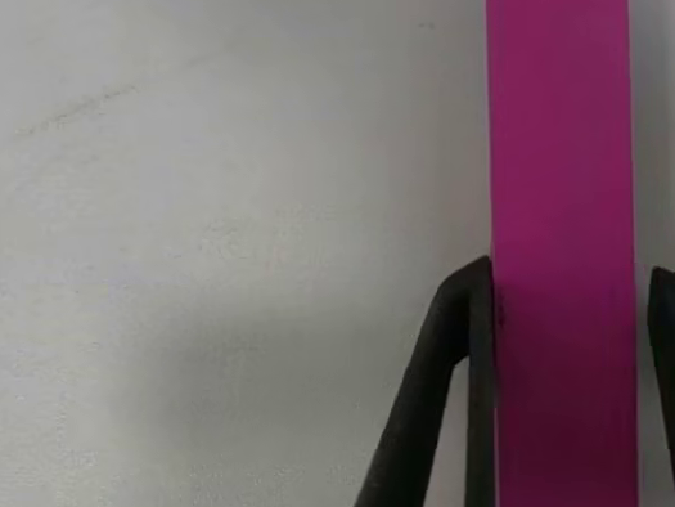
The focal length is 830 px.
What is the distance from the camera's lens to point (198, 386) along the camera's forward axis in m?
0.128

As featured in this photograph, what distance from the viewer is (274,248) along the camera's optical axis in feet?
0.420

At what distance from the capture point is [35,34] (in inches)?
5.33

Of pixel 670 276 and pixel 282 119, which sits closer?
pixel 670 276

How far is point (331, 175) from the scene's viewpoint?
0.418 ft

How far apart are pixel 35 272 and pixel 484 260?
0.066 meters

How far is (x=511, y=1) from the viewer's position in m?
0.112

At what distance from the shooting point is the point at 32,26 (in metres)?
0.135

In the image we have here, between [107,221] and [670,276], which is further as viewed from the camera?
[107,221]

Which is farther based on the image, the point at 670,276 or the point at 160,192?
the point at 160,192

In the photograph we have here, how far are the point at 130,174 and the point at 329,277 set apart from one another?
0.033 metres

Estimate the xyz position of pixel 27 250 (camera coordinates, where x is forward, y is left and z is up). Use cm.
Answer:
(13.3, 4.4, 0.0)

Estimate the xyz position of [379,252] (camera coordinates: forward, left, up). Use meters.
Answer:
(0.126, -0.007, 0.000)

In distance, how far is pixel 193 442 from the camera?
0.420 feet

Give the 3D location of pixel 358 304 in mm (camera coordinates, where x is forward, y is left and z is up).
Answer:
(126, -3, -8)

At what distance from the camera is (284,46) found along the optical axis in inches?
5.12

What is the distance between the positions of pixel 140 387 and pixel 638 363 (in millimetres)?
74

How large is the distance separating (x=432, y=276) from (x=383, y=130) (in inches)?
0.90

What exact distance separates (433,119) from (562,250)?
3.0 cm

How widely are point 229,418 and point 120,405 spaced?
1.6 centimetres

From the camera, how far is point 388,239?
0.412 ft
